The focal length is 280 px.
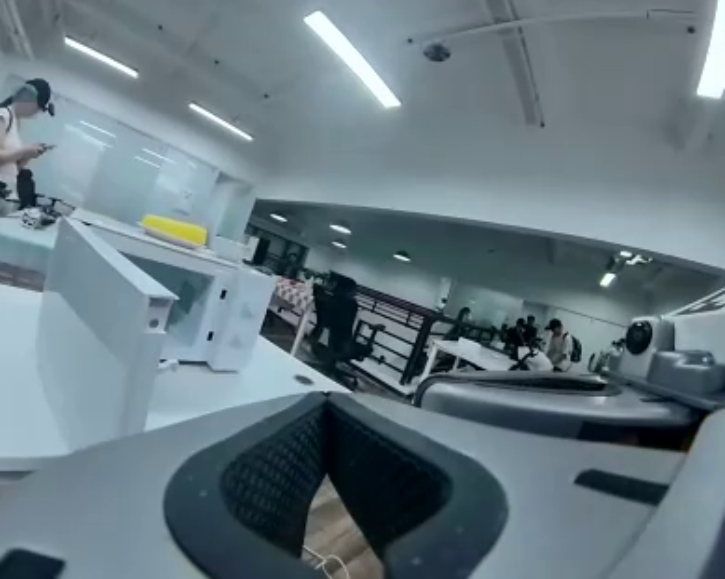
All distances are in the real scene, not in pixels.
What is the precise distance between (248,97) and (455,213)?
13.944 ft

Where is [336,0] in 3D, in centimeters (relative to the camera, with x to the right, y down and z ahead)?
(-16.6, -288.6, 197.8)

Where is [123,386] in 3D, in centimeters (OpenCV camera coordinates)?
(-18.4, 8.3, 17.3)

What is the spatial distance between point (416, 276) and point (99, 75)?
22.414 feet

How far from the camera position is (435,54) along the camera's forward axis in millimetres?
1648

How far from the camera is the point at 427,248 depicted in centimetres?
520.6

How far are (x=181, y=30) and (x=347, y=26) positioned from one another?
266.2 cm

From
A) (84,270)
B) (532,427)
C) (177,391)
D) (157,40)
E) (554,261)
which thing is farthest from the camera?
(554,261)

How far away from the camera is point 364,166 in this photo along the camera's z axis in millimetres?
3962

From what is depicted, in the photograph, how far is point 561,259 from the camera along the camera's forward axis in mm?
4737

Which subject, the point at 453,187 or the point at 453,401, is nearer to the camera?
the point at 453,401

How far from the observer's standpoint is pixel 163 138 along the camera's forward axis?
3911mm

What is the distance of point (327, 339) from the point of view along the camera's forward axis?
2.56 metres

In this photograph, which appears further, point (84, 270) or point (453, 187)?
point (453, 187)

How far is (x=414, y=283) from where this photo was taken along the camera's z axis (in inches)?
208.57

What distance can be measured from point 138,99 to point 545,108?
20.284 ft

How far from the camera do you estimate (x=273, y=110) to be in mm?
4603

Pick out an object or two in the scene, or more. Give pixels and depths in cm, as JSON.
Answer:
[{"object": "open door", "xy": [112, 315], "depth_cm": 18.4}]
